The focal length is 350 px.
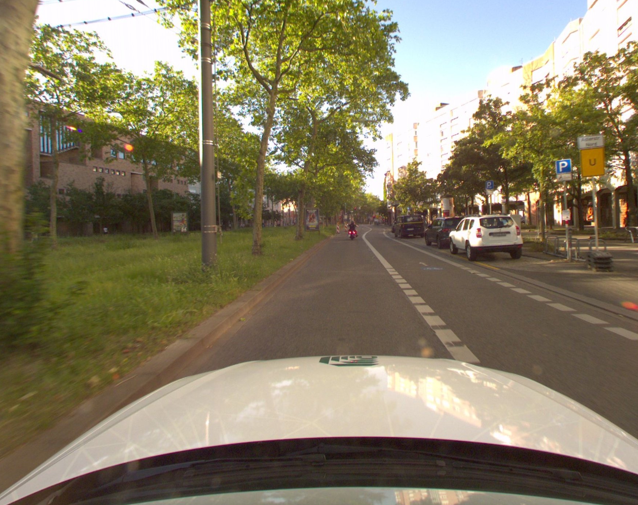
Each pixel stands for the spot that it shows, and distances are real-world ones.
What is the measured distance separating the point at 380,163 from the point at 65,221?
4806 centimetres

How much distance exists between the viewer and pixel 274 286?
854 cm

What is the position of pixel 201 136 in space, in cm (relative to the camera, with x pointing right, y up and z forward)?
(-285, 280, 869)

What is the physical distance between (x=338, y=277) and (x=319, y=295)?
2.27m

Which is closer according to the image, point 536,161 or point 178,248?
point 536,161

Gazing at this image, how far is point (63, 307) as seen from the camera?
3.81 m

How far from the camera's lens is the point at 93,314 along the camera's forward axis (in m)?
5.09

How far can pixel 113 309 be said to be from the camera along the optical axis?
547 centimetres

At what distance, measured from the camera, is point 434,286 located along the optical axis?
783 cm

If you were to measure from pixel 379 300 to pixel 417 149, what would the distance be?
68244 millimetres

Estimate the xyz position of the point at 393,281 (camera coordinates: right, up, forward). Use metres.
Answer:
(1.87, -0.69, 8.68)

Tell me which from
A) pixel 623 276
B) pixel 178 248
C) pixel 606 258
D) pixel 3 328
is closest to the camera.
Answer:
pixel 3 328

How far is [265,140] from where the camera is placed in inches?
520

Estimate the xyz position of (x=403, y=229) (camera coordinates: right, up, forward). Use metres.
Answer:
(7.10, 1.89, 28.88)

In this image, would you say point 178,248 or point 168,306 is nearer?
point 168,306

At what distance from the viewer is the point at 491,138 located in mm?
14594

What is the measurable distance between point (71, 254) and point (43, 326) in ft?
55.4

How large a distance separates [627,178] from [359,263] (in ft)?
55.0

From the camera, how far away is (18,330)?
3.49 metres

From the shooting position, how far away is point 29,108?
375 centimetres

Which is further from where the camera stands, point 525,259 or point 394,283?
point 525,259

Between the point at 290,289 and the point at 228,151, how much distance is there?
109 feet

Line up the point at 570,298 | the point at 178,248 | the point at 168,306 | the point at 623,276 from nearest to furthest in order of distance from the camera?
the point at 168,306 → the point at 570,298 → the point at 623,276 → the point at 178,248
